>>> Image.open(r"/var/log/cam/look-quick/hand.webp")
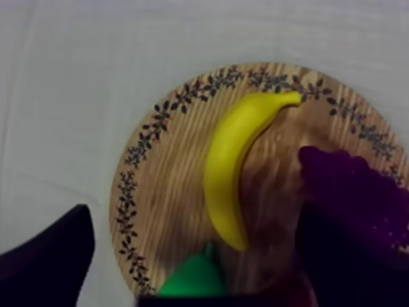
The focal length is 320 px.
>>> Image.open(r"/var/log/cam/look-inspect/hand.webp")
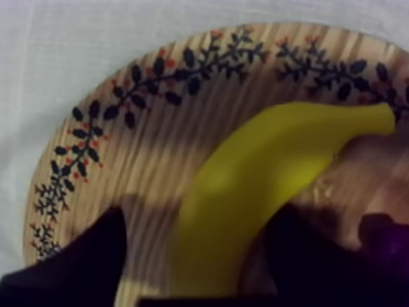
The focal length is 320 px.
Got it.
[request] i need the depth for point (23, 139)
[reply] 16.8 centimetres
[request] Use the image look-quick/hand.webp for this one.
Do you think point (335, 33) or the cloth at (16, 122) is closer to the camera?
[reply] Point (335, 33)
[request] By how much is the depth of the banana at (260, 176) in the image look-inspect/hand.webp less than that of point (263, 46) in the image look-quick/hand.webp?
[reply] 19.3 centimetres
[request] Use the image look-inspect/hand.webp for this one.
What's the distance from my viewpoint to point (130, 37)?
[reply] 14.5 centimetres
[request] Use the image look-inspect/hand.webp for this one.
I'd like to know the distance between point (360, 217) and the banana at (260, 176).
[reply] 6.5 centimetres
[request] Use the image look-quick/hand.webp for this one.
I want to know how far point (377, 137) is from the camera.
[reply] 26.7 centimetres
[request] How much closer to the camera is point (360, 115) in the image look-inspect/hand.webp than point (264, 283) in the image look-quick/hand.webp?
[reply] 18.9 centimetres
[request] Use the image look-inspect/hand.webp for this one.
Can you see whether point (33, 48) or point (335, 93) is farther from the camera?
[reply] Point (33, 48)
